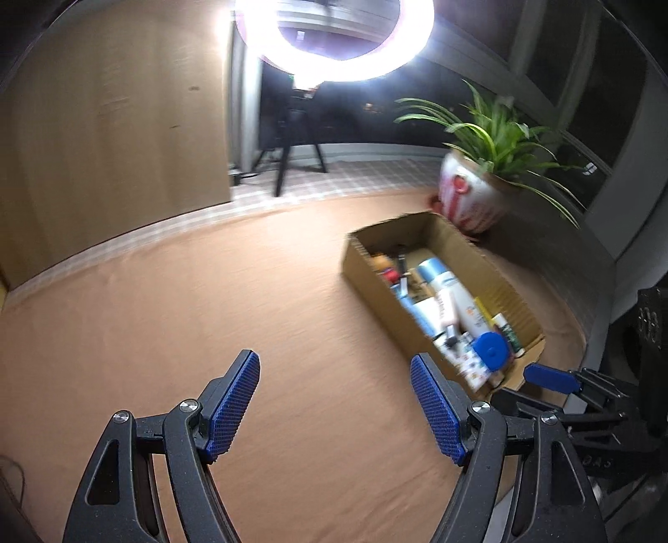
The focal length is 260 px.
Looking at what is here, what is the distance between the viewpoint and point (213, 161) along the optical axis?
0.348m

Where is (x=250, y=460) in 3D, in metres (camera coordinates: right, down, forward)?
(-0.079, 0.163, 0.188)

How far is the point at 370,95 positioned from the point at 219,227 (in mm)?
495

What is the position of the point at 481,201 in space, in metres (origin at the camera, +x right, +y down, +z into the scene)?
(0.243, -0.139, 0.368)

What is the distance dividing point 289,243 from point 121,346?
269 millimetres

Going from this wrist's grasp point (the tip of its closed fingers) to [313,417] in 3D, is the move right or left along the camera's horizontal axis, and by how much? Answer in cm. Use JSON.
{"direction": "left", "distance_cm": 2.1}

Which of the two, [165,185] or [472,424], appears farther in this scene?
[165,185]

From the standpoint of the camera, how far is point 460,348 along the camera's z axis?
0.841ft

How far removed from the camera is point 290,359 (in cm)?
26.0

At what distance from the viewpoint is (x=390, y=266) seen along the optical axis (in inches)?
13.22

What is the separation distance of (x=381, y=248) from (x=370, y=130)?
434 millimetres

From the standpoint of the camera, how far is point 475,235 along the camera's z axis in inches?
17.81

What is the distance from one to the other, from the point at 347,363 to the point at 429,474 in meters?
0.155

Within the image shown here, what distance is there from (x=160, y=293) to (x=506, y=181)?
53.4cm

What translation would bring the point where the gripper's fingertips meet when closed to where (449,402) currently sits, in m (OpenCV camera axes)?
(0.040, 0.006, -0.053)

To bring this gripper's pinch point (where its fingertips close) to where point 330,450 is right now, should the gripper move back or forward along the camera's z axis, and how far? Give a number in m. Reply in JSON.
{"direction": "forward", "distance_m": 0.077}

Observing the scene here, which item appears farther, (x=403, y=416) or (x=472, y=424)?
(x=403, y=416)

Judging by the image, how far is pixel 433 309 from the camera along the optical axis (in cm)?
29.6

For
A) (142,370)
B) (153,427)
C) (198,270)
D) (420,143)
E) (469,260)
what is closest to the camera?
(153,427)

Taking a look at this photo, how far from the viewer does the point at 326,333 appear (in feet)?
0.937

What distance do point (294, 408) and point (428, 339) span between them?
0.146 meters

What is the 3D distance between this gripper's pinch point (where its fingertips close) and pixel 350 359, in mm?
149

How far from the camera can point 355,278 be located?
31.6 centimetres

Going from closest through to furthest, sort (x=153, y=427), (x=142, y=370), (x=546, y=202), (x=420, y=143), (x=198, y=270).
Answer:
(x=153, y=427) < (x=142, y=370) < (x=198, y=270) < (x=420, y=143) < (x=546, y=202)

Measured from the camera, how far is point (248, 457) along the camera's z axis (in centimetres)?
18.9

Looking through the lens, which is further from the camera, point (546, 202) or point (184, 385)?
point (546, 202)

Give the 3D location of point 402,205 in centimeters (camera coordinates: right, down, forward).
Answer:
(13.1, -15.6, 48.1)
